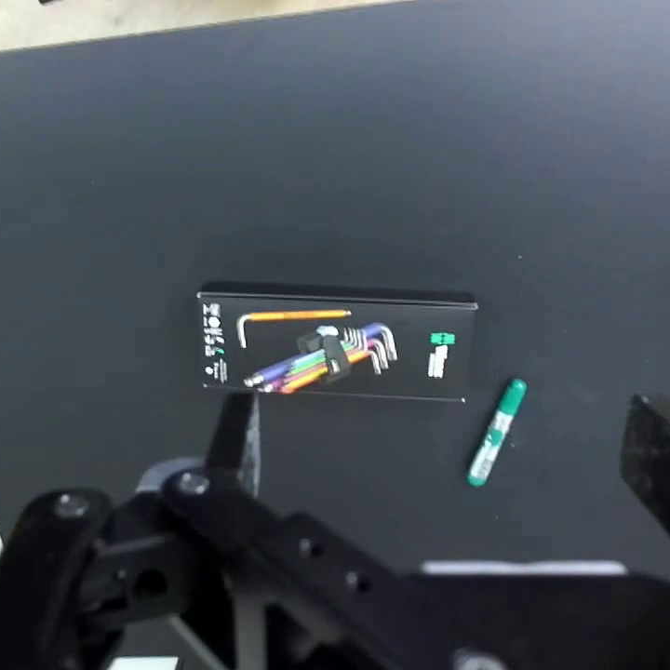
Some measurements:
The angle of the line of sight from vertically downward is 24 degrees.
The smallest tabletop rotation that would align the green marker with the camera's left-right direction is 73 degrees.
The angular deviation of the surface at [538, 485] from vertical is 90 degrees.
